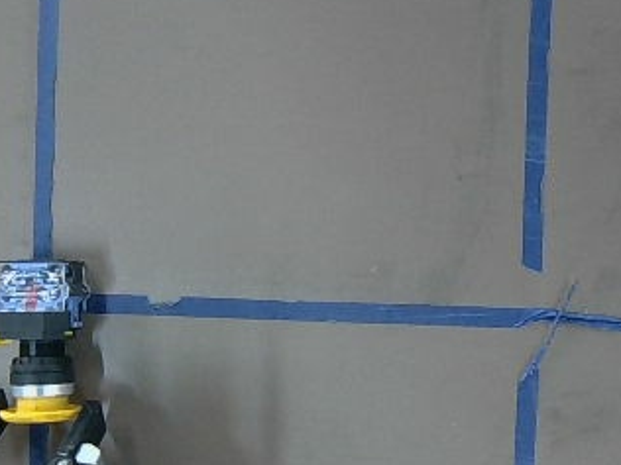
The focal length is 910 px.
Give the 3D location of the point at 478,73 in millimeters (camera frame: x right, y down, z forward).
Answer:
(81, -77, 440)

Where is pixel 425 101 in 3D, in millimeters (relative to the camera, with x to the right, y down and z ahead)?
(56, -64, 443)

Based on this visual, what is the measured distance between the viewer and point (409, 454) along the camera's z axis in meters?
0.44

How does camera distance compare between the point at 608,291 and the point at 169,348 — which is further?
the point at 169,348

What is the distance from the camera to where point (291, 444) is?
0.45 metres

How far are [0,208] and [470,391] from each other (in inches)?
9.88

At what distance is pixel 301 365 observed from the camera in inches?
17.66

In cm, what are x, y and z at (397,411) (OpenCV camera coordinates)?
(4.3, 8.8, 44.1)

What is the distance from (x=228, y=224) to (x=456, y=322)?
12.2cm

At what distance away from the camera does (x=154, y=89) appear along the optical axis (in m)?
0.46

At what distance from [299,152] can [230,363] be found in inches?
4.33

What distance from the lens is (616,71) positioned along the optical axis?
0.43m

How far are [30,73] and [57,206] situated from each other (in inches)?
2.66

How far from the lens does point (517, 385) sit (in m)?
0.43

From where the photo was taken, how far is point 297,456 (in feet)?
1.47

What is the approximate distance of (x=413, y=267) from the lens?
44.2cm

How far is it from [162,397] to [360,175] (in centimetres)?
14.8

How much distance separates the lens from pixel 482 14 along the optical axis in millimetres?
440

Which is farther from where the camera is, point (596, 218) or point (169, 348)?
point (169, 348)

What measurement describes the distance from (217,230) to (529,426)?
181mm
